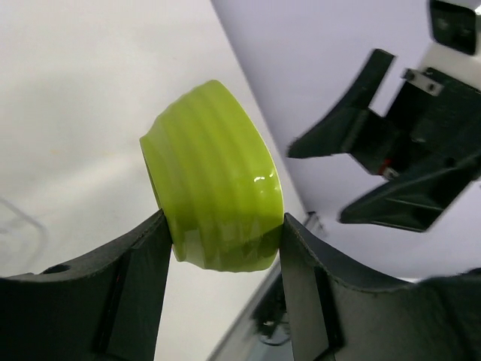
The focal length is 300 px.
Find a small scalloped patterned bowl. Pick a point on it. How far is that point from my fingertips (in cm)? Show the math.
Where the fingertips would meet: pixel (227, 217), depth ~ 14.9 cm
Small scalloped patterned bowl: pixel (213, 173), depth ~ 12.4 cm
Forward = object depth - fingertip depth = 12.4 - 14.9 = -2.5 cm
Right of the fingertips ~ -0.5 cm
Down from the fingertips ~ -2.1 cm
Distance = sqrt(forward**2 + right**2 + down**2) = sqrt((-2.5)**2 + (-0.5)**2 + (-2.1)**2) = 3.3 cm
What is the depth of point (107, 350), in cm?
7.6
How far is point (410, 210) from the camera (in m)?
0.224
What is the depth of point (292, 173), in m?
0.827
